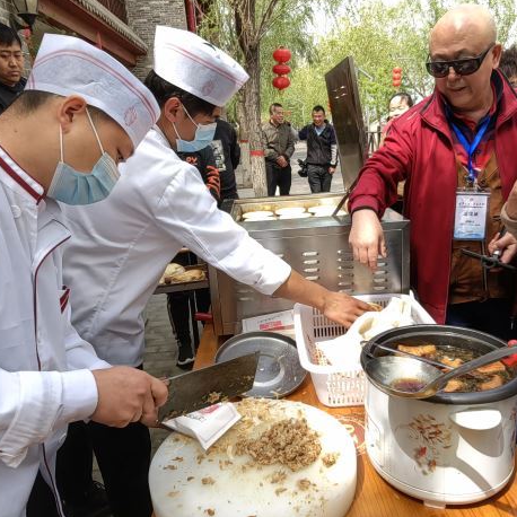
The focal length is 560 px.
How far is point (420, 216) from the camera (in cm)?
141.1
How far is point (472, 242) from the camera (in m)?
1.402
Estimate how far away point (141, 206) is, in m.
1.090
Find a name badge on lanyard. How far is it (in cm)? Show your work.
Position in the image: (471, 195)
Endpoints: (470, 239), (483, 119)
Apparent size = sqrt((483 - 470)**2 + (239 - 119)**2) = 121 px
Actual size ~ 29.6 cm
Depth = focal length * actual size / apparent size = 560 * 29.6 / 121 = 137.0 cm
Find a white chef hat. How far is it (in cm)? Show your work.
Position in the image: (94, 82)
Endpoints: (38, 50), (156, 120)
Apparent size = sqrt((156 - 38)**2 + (120 - 50)**2) = 137 px
Actual size ~ 20.5 cm
Depth = focal length * actual size / apparent size = 560 * 20.5 / 137 = 83.8 cm
